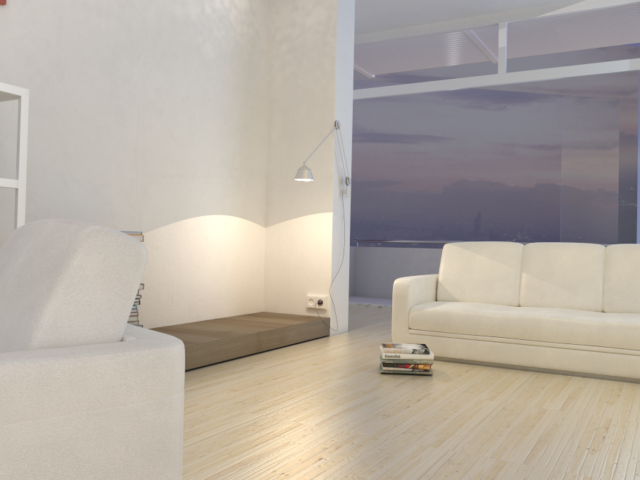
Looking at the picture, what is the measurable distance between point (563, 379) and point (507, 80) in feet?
14.5

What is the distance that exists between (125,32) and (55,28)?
57 centimetres

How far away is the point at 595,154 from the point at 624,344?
3.60 m

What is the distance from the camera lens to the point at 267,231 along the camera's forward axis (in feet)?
19.1

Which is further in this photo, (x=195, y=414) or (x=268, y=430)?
(x=195, y=414)

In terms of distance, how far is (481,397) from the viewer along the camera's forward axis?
338 cm

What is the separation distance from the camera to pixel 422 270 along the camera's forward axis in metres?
8.96

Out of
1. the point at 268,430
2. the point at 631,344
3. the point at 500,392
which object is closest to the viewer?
the point at 268,430

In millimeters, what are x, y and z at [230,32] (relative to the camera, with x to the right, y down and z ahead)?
(-765, -1775, 5320)

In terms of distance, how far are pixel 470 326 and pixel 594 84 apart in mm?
3996

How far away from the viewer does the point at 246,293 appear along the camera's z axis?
5593 mm

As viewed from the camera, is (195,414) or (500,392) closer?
(195,414)

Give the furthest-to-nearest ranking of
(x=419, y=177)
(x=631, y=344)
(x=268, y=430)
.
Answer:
(x=419, y=177) → (x=631, y=344) → (x=268, y=430)

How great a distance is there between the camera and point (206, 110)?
506 centimetres

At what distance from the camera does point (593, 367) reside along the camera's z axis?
154 inches

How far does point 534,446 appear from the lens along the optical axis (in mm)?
2563

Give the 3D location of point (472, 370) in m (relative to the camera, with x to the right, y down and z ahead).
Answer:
(1.00, 0.86, 4.10)

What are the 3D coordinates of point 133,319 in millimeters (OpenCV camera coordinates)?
(-1140, 483, 3828)

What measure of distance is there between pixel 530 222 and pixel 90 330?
12354 mm

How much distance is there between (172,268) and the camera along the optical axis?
4751 millimetres

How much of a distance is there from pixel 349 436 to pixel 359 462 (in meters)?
0.31

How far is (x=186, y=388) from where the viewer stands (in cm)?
344

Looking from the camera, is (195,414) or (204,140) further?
(204,140)
